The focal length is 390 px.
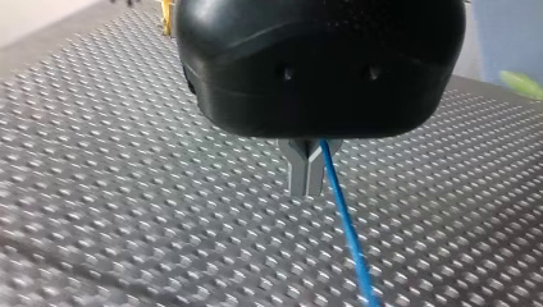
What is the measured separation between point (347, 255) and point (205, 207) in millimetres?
123

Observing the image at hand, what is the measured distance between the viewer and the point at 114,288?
258mm

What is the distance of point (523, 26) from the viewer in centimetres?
75.7

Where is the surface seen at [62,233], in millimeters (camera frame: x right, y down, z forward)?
(-155, 49, 284)

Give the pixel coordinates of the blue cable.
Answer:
[343, 216]

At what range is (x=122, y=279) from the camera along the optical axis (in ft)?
0.866

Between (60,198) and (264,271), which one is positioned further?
(60,198)

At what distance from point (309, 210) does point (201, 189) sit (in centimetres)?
9.7

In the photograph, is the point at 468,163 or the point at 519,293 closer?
the point at 519,293

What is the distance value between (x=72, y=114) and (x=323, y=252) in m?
0.284

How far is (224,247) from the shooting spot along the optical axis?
0.299 meters

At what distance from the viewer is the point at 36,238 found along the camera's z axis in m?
0.277

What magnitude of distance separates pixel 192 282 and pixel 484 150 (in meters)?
0.386

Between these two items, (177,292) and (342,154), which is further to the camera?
(342,154)

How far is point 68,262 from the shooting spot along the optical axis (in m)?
0.267

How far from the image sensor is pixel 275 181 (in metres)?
0.368

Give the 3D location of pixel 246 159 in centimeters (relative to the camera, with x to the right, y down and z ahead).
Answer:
(-2.9, -0.6, 38.6)

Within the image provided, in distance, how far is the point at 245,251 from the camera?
0.980 feet
